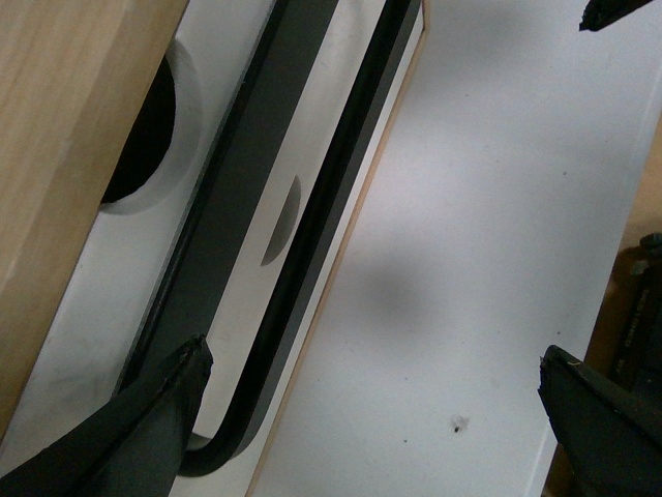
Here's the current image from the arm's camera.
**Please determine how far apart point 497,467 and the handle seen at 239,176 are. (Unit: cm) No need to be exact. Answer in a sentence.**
That's roughly 23 centimeters.

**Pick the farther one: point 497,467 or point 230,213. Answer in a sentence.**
It would be point 497,467.

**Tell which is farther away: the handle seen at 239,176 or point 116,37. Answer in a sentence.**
That would be the handle seen at 239,176.

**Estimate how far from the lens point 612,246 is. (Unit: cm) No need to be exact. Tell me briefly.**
Around 24 centimeters.

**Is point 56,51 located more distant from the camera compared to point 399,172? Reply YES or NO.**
NO

